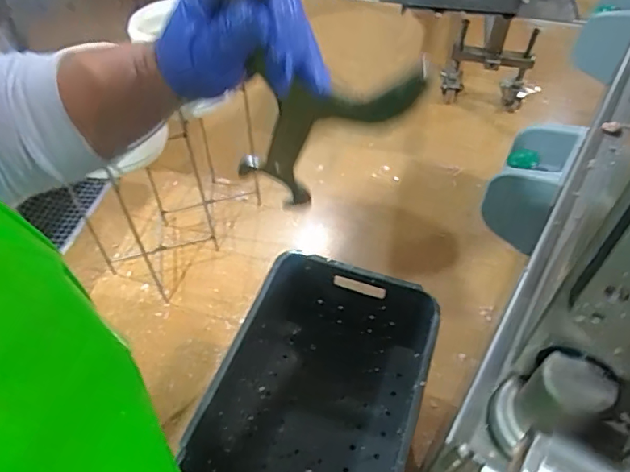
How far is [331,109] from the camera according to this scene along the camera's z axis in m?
0.35

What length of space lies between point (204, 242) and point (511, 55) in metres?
1.41

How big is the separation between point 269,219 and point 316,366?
684 mm

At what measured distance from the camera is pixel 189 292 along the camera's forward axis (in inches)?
63.26

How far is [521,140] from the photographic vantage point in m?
0.84

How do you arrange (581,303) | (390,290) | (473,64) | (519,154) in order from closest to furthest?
1. (581,303)
2. (519,154)
3. (390,290)
4. (473,64)

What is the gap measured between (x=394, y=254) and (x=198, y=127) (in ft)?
2.63

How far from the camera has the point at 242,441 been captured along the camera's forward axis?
109.3 cm

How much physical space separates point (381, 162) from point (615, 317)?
1673 mm

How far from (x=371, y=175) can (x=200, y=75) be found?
1660 millimetres

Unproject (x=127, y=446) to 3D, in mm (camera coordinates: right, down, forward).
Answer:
(-95, 107, 261)

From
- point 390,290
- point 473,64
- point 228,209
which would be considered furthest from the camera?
point 473,64

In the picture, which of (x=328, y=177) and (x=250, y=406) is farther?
(x=328, y=177)

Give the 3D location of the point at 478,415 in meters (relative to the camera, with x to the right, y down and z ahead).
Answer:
(0.160, 0.176, 0.499)

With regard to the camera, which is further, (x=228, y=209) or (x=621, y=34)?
(x=228, y=209)

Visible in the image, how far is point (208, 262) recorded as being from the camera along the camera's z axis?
168.2cm

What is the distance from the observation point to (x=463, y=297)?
65.37 inches

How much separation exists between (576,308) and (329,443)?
32.87 inches

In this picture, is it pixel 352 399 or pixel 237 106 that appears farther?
pixel 237 106

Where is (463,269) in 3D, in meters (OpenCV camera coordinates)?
(0.497, 0.112, 1.710)

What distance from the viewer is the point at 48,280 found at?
22.8cm

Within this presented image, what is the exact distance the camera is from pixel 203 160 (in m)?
1.84

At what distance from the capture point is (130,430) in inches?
10.43
